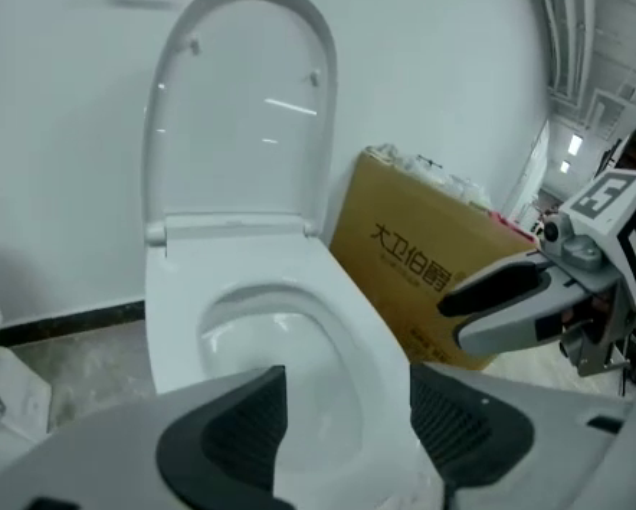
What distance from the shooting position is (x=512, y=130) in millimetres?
1604

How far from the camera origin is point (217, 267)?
1.266 ft

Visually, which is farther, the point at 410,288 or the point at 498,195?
the point at 498,195

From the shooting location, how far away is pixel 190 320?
29.1 cm

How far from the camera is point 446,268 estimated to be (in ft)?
1.91

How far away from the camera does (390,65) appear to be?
2.185ft

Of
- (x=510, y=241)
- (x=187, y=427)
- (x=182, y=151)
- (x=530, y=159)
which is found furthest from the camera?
(x=530, y=159)

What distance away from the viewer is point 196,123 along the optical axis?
366 mm

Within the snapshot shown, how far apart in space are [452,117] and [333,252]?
1.08m

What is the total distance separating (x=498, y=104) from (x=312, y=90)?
185.7 cm

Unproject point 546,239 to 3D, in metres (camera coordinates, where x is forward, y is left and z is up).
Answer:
(0.127, -0.196, 0.016)

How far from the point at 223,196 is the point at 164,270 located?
0.20m

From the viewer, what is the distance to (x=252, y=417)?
0.219 feet

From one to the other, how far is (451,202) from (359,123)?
1.575 ft

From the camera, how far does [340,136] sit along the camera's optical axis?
2.504 feet

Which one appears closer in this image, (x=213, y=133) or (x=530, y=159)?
(x=213, y=133)

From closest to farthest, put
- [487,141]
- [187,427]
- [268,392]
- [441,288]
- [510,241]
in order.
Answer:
1. [187,427]
2. [268,392]
3. [510,241]
4. [441,288]
5. [487,141]

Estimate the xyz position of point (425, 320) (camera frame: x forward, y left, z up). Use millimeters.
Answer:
(654, -358, -223)

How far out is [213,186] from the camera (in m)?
0.44

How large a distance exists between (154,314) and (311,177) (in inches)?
16.74

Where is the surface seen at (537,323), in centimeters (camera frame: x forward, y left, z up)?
(9.1, -13.6, -4.3)

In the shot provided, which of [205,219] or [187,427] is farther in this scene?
[205,219]

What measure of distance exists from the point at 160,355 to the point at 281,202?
39.9 centimetres
